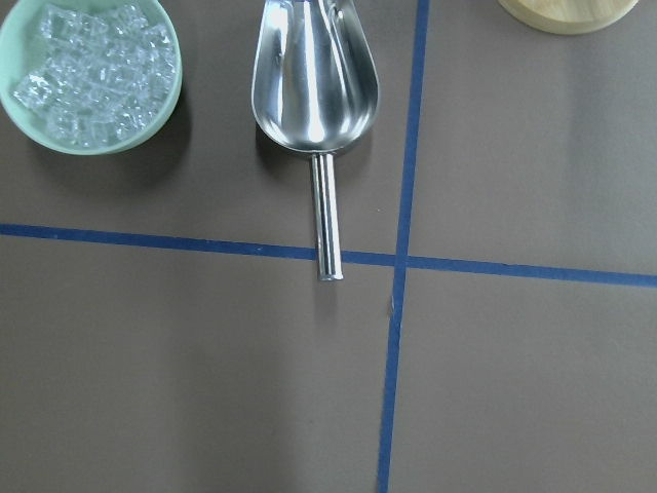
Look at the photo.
Could you estimate how far point [463, 15] is from the camera?

About 402 mm

600 mm — is point [607, 289] closer than that to the camera? (yes/no)

Yes

Would you say point [15, 174] sits under 200 mm away from the camera? (yes/no)

No

Please tell me the depth of point [428, 111] as seen from the camera.

About 399 mm

How far is point [578, 125] from me, looking through this camera?

About 400 mm

